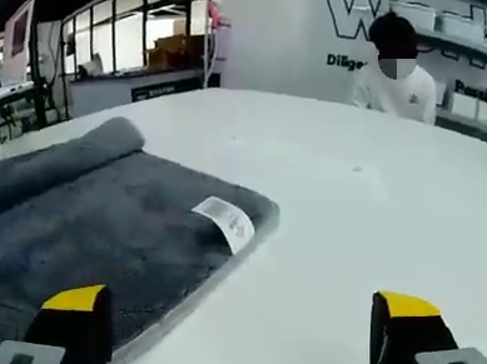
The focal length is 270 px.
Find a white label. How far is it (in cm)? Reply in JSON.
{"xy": [229, 222], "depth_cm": 20.2}
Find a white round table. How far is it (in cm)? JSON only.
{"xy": [421, 225], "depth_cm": 22.5}
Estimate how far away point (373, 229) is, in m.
0.225
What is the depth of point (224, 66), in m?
2.689
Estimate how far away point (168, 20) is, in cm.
365.3
